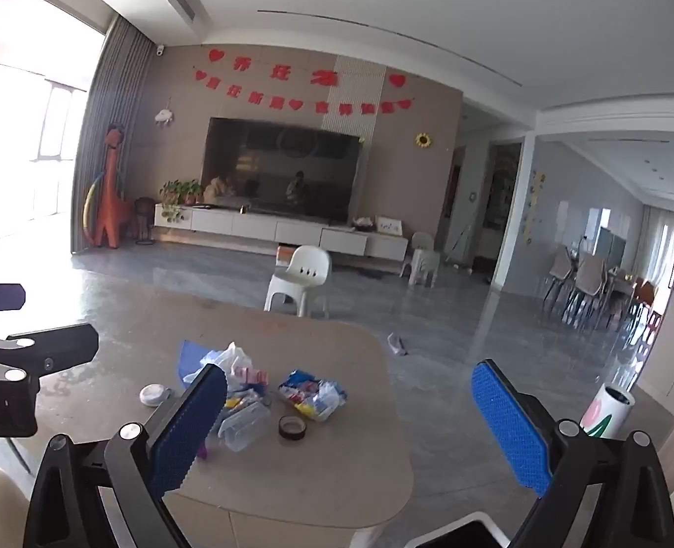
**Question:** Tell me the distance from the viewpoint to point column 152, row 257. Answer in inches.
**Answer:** approximately 97.3in

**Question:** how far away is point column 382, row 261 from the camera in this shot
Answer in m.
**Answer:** approximately 3.175m

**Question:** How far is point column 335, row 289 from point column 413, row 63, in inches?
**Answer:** approximately 102.5in

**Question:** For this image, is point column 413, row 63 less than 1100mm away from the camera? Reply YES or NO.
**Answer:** NO

